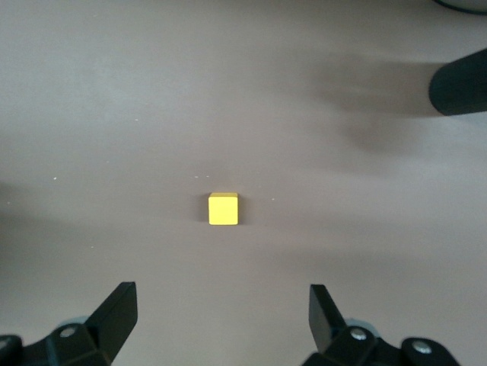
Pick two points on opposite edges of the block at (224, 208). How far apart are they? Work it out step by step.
True span ≈ 5.4 cm
Edge pixels: (208, 208), (239, 208)
Span in pixels = 239 − 208 = 31 px
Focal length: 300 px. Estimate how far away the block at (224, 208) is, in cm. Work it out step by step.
Depth = focal length × true span ÷ span in pixels = 300 × 5.4 ÷ 31 = 52.3 cm
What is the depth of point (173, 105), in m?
0.535
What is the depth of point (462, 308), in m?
0.602
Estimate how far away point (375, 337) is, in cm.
10.2
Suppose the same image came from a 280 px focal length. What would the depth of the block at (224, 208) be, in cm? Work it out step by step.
Depth = focal length × true span ÷ span in pixels = 280 × 5.4 ÷ 31 = 48.8 cm
